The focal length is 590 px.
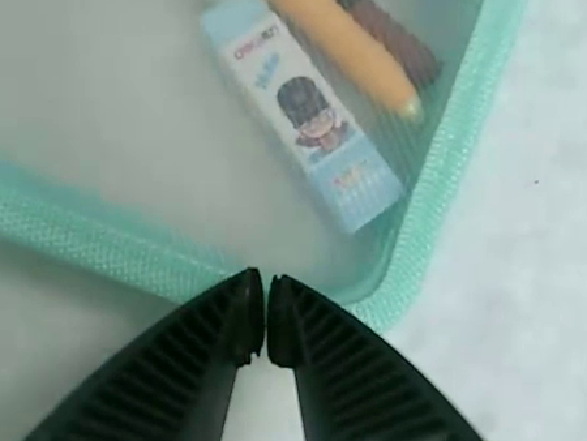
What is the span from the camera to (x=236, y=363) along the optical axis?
119 mm

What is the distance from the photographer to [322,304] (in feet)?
0.396

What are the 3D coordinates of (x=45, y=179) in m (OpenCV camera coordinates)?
(-0.064, -0.011, 0.153)

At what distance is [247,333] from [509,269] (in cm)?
7.5

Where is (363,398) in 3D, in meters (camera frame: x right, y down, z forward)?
(0.011, 0.029, 0.095)

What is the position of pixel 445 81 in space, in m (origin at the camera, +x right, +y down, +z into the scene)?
(0.039, -0.035, 0.149)

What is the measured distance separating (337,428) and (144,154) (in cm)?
9.3

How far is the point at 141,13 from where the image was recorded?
15.8 cm

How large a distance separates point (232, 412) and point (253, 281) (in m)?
0.038

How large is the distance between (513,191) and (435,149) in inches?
1.23

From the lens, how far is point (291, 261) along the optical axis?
151 mm

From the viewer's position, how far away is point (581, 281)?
0.512 feet

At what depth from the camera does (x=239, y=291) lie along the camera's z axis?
124mm

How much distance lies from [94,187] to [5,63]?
40 mm

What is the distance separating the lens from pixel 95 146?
0.154m

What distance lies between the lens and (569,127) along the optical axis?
16.2cm

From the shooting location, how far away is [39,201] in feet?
0.461
